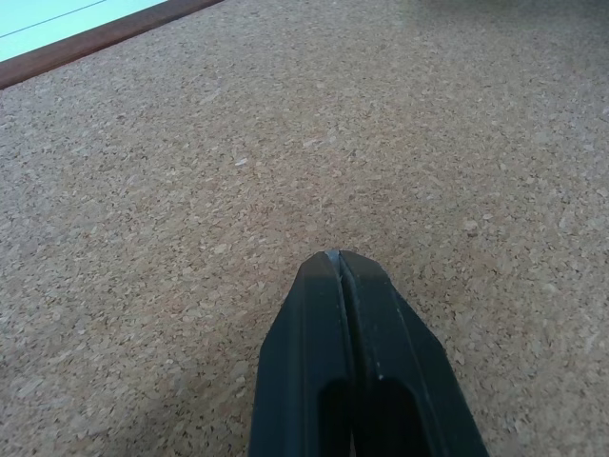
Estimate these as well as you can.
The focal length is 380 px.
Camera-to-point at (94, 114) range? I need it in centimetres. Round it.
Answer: Roughly 15 cm
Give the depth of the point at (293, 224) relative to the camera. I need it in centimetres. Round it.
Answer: Roughly 12 cm
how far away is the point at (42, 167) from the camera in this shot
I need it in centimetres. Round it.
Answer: Roughly 13 cm
